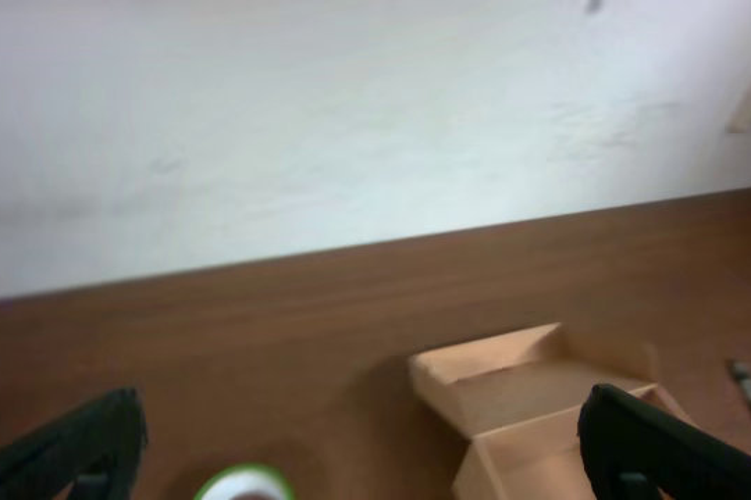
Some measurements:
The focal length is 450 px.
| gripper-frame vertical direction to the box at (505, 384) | Down. |
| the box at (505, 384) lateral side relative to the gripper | Right. |
